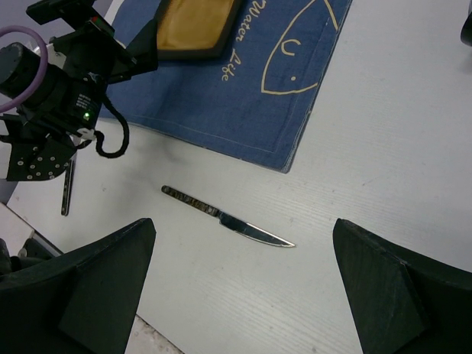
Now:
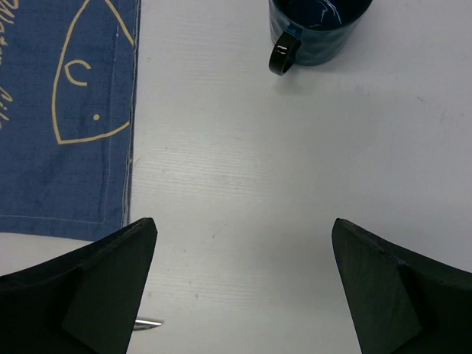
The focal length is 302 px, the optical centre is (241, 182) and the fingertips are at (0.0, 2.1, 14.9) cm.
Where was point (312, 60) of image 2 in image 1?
out of view
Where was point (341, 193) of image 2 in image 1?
out of view
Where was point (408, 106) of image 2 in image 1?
out of view
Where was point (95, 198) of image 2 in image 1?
[274, 134]
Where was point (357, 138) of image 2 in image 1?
out of view
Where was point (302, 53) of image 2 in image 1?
out of view
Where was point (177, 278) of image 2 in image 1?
[319, 212]
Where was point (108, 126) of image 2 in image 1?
[300, 85]
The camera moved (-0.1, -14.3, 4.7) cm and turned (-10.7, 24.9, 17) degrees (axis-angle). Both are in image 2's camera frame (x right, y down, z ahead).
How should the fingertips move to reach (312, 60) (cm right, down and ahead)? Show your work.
In image 1: out of view, so can't triangulate
Estimated depth ≈ 30.3 cm
Right of the camera = (x - centre x) · depth / focal length = (312 - 241) · 30.3 / 302 = 7.1 cm
Down from the camera = (y - centre y) · depth / focal length = (60 - 182) · 30.3 / 302 = -12.2 cm
Offset = (right, down, depth) - fingertips = (7.1, -12.2, 30.3) - (0.0, 2.1, 14.9) = (7.1, -14.3, 15.4) cm
Between the fingers? no
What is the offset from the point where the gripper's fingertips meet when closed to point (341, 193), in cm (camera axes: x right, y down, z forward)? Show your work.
In image 1: out of view, so can't triangulate
Estimated depth ≈ 31.9 cm
Right of the camera = (x - centre x) · depth / focal length = (341 - 241) · 31.9 / 302 = 10.6 cm
Down from the camera = (y - centre y) · depth / focal length = (193 - 182) · 31.9 / 302 = 1.2 cm
Offset = (right, down, depth) - fingertips = (10.6, 1.2, 31.9) - (0.0, 2.1, 14.9) = (10.6, -0.9, 17.0) cm
Between the fingers? no
